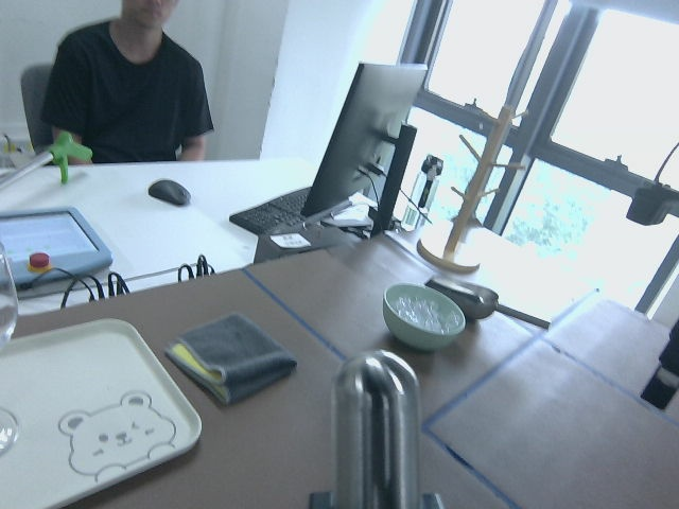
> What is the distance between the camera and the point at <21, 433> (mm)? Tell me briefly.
It's about 459 mm away.
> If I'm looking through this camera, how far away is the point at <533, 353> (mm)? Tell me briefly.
It's 828 mm away.
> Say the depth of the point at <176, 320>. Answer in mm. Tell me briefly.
Approximately 647 mm.
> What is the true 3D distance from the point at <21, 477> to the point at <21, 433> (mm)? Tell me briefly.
Around 50 mm.
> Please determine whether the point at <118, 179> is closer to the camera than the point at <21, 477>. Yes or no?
No
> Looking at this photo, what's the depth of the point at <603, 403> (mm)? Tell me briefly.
Its depth is about 762 mm.
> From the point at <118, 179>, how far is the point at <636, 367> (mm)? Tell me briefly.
Estimated: 1158 mm.
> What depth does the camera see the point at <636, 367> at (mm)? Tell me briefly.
Maybe 886 mm.
